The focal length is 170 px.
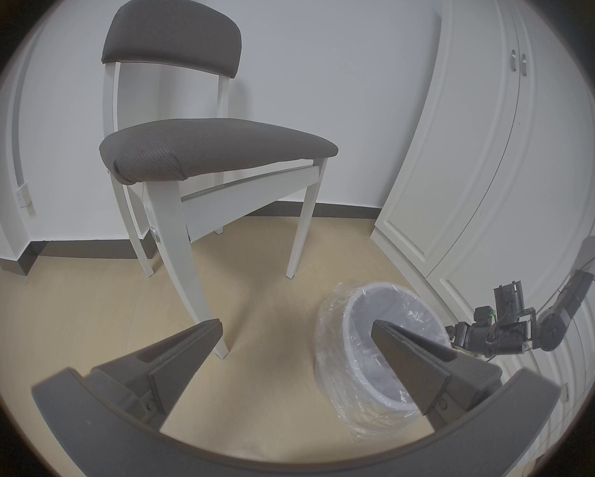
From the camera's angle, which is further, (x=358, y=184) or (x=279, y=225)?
(x=358, y=184)

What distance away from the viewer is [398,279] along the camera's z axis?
27.27 inches

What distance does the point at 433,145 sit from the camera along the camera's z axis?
51.5 cm

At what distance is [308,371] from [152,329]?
0.430 meters

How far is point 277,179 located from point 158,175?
16.4 centimetres

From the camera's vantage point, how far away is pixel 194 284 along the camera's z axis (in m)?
0.163

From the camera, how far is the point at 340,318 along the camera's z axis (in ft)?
0.787

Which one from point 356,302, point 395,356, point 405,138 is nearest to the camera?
point 395,356

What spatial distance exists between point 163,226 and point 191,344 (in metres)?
0.093

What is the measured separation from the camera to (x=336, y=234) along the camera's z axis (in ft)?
2.901

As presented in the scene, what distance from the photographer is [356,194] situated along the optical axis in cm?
97.4

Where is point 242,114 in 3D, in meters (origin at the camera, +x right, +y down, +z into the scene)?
(-0.215, -0.492, 0.547)

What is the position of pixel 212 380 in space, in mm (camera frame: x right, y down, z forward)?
(-194, 325, 276)

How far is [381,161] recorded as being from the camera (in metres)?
0.868

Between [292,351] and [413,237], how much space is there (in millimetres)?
674

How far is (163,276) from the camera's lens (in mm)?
453

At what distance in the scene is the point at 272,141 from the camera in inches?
5.72

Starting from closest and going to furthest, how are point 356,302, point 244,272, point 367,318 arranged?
point 356,302
point 367,318
point 244,272

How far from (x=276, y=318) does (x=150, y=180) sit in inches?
18.10

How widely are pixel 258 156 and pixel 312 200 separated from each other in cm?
29.2

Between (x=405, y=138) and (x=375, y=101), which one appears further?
(x=405, y=138)

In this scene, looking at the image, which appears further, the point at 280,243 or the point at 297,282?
the point at 280,243

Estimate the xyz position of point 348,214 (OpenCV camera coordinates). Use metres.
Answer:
(0.336, -0.158, 1.054)
